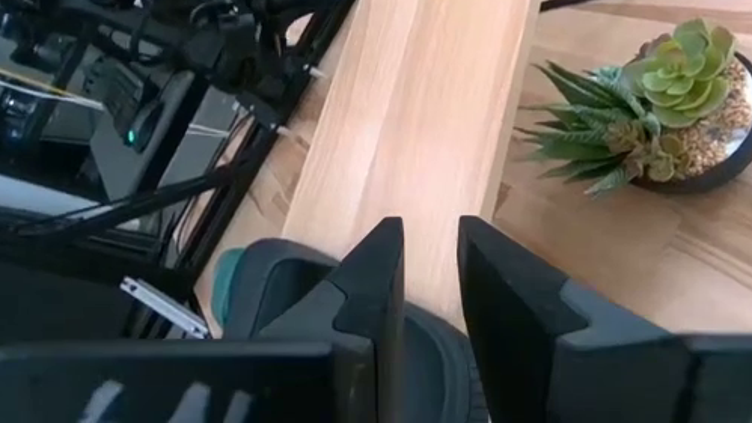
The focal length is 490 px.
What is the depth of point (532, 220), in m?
0.422
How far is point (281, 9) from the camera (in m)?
0.566
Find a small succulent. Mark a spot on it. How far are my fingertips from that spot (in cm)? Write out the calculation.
Where the fingertips would meet: at (436, 238), depth ≈ 10.9 cm
Small succulent: at (602, 136), depth ≈ 30.1 cm
Forward = object depth − fingertip depth = 30.1 − 10.9 = 19.2 cm
Right of the fingertips ≈ 12.1 cm
Down from the fingertips ≈ -3.0 cm
Straight-line distance = √(forward² + right² + down²) = √(19.2² + 12.1² + (-3.0)²) = 22.9 cm
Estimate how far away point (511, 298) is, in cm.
7.3
